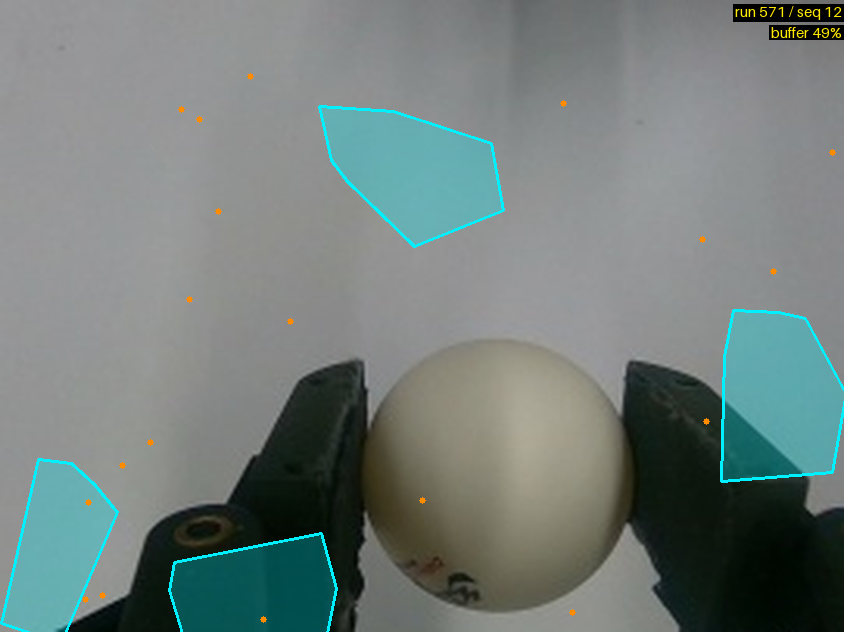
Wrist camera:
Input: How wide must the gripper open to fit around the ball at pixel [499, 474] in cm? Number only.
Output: 3.3
